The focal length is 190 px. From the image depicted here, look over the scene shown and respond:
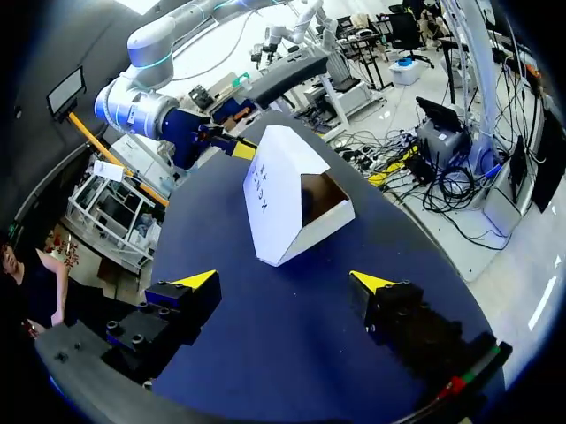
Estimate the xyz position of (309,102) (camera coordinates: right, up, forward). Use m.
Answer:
(0.318, 1.322, 2.059)

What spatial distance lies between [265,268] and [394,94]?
2304mm

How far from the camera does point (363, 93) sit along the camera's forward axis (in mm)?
1507

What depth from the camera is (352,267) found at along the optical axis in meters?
0.213

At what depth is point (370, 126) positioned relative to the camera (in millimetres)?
1500

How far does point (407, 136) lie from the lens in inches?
45.06

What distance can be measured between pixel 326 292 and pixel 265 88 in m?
1.420

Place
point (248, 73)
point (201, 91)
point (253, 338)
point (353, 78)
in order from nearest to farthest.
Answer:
point (253, 338) < point (353, 78) < point (201, 91) < point (248, 73)

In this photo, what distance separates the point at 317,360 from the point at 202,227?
416 millimetres

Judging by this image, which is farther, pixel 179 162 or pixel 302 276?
pixel 179 162

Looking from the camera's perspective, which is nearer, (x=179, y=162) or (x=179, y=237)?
(x=179, y=162)

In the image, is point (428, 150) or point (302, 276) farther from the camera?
point (428, 150)

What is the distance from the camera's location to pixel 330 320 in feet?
0.615

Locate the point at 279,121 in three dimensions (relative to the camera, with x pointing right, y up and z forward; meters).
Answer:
(-0.016, 0.299, 0.601)

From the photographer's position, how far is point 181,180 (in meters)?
3.778

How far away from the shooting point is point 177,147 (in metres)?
0.291

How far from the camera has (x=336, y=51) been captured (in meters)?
1.352

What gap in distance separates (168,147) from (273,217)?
4.866m

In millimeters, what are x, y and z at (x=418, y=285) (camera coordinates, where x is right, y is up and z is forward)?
(148, -87, 154)

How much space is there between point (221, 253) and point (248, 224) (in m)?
0.083

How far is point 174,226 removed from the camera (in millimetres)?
585

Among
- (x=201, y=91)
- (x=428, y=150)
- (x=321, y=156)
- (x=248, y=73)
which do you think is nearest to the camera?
(x=321, y=156)

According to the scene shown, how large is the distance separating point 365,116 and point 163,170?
441.9 cm
